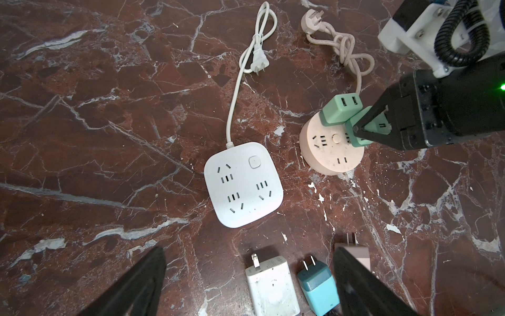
1. Sweeping the gripper from the image's right edge toward its left edge, which object does it meet first, the white square socket at (243, 183) or the round socket at (330, 156)?
the round socket
2. Coming at the round socket at (330, 156) from the side nearest the gripper: is that from the right or left in the image?
left
